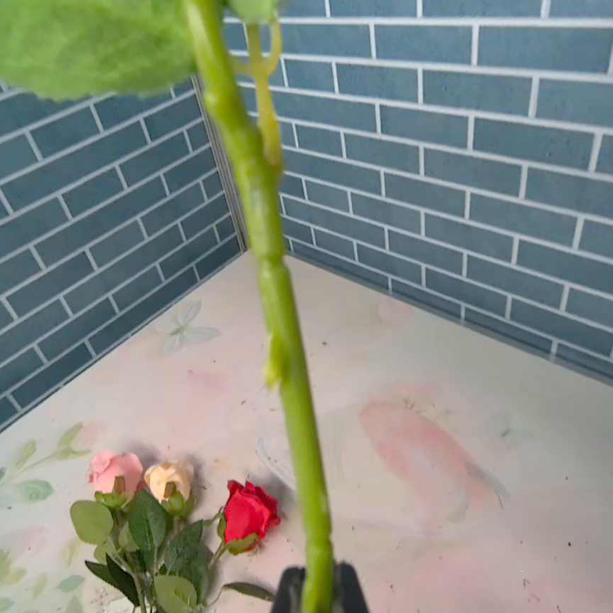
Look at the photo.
With the red rose at column 251, row 507 as reference, answer right or left: where is the pink rose at column 113, row 466 in the image?

left

Hey, can you tell me if the red rose at column 251, row 507 is narrower than 0.099 meters? (yes/no)

Yes.

